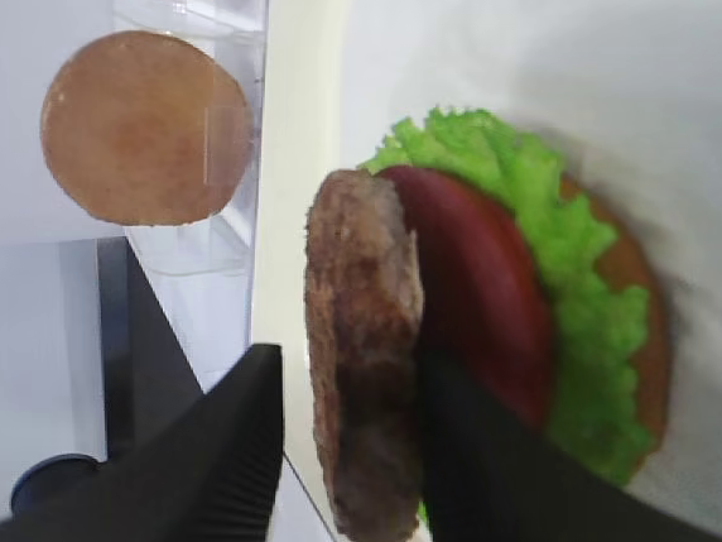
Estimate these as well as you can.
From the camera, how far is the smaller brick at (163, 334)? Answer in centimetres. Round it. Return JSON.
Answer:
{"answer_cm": null}
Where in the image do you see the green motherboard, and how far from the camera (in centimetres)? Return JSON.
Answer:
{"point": null, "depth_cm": null}
